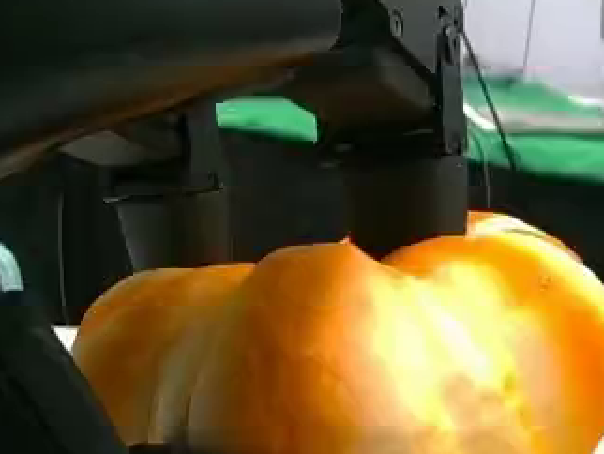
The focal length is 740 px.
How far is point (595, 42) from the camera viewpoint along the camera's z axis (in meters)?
2.033

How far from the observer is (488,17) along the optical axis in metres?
2.005

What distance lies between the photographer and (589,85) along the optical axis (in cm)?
207.0

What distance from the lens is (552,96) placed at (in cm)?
132.4
